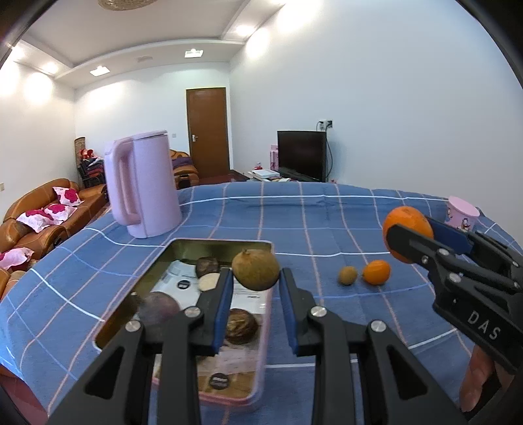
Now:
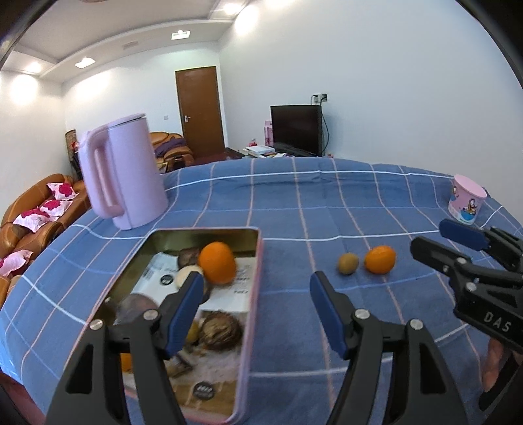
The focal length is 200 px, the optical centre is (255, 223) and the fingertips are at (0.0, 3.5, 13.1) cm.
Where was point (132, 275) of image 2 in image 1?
[151, 278]
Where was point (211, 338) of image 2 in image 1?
[233, 331]
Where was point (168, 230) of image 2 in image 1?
[187, 240]
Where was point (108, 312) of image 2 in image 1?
[128, 308]
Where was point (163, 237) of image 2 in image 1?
[182, 246]
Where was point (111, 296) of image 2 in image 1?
[137, 292]
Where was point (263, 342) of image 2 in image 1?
[275, 339]
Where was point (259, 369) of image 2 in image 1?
[272, 362]
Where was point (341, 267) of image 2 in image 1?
[342, 279]
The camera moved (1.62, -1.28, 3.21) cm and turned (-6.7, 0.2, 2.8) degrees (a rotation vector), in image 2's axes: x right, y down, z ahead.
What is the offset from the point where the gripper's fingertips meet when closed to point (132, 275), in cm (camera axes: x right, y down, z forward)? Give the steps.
Same point in image 1: (151, 278)
Lens distortion: too large to triangulate
Depth by eye ~ 19.7 cm
Right of the camera ~ -14.4 cm
Down from the camera ~ 6.0 cm
From the fingertips = (right, down, depth) - fingertips = (-14.4, 6.0, 19.7) - (0.0, 3.5, 13.1) = (-14.4, 2.5, 6.6) cm
Between the fingers? no
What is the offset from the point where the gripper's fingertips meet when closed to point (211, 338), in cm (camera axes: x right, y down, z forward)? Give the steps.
Same point in image 1: (233, 331)
Lens distortion: significant, but it mostly cancels in the depth
Corrected for the turn = (233, 331) rotated by (6.7, -0.2, -2.8) degrees = (238, 303)
Disparity in y = 303 - 338 = -35 px
Pixels from centre = 303 - 223 = 80 px
Depth = (focal length * move down - pixels from centre * move ahead) / disparity = (200 * (-1.28) - 80 * 3.21) / (-35) = (-256 - 256.8) / (-35) = -512.8 / (-35) = 14.7 cm
Right of the camera ~ -3.7 cm
Down from the camera ~ 9.8 cm
From the fingertips = (right, down, depth) - fingertips = (-3.7, 9.8, 14.7) - (0.0, 3.5, 13.1) = (-3.7, 6.3, 1.6) cm
Between the fingers? no
